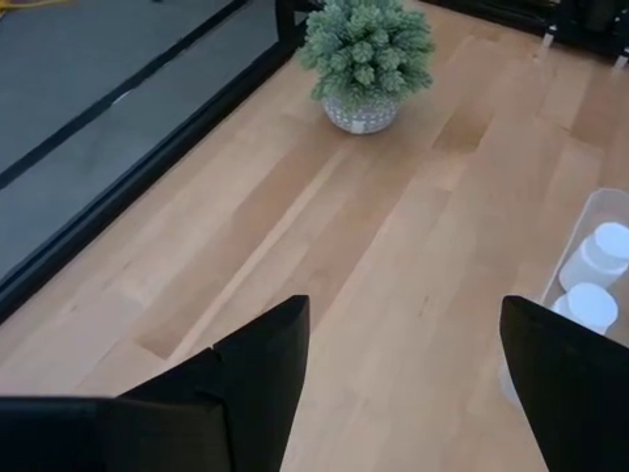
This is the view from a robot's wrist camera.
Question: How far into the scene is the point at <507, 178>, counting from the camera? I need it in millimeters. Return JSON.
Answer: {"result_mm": 476}

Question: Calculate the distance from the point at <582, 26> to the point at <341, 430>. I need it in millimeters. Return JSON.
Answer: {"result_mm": 667}

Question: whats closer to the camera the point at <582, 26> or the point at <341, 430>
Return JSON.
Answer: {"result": "point at <341, 430>"}

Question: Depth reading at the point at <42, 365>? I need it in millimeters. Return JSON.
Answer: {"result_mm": 377}

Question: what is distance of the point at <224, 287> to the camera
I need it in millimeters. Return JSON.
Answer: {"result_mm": 412}

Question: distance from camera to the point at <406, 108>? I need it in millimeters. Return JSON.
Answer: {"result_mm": 555}

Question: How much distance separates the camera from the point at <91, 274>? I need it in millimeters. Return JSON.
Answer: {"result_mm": 427}

